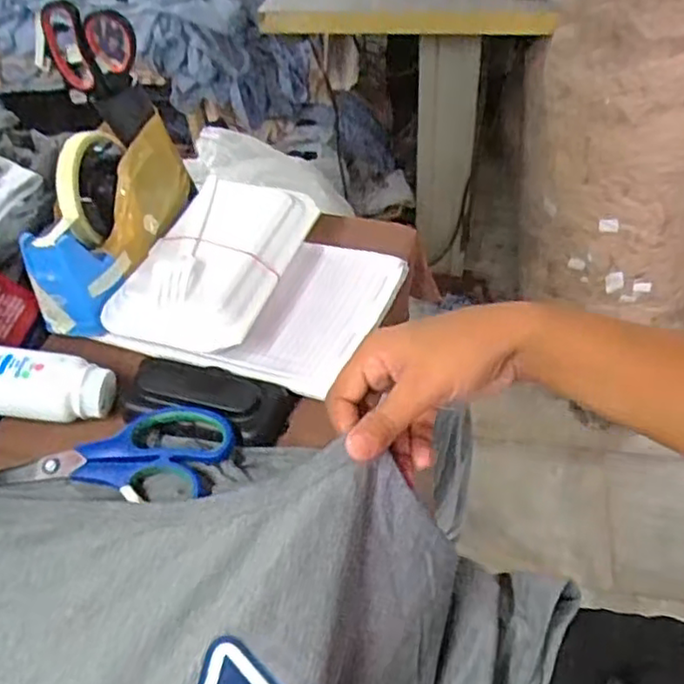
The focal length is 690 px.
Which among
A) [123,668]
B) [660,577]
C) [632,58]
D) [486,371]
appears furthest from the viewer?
[660,577]

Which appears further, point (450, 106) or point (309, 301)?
point (450, 106)

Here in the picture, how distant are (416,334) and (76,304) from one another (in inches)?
10.04

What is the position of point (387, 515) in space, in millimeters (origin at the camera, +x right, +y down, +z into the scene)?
(26, 97, 384)

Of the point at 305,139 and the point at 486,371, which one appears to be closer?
the point at 486,371

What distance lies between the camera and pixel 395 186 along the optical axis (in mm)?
1829

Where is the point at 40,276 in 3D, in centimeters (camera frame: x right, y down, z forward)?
(-21.2, -4.6, 48.1)

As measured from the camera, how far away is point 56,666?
0.342 m

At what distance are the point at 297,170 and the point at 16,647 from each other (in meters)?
0.691

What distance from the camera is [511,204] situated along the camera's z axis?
1678 mm

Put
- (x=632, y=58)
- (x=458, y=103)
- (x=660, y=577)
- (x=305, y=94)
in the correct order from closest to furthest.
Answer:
(x=632, y=58) < (x=660, y=577) < (x=458, y=103) < (x=305, y=94)

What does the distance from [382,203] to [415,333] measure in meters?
1.444

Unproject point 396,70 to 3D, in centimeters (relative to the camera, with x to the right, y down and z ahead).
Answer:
(14.5, -72.5, 182.7)

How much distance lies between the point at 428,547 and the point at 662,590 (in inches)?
41.97

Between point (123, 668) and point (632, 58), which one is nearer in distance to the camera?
point (123, 668)

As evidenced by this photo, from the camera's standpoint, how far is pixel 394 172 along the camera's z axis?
6.075 feet

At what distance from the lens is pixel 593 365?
1.223 ft

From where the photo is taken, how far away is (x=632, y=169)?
1111mm

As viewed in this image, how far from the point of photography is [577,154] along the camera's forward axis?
45.16 inches

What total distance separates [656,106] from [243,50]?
0.956 m

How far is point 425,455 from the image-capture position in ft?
1.338

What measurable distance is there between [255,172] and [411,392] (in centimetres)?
55.3

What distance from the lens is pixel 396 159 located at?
1.867 m
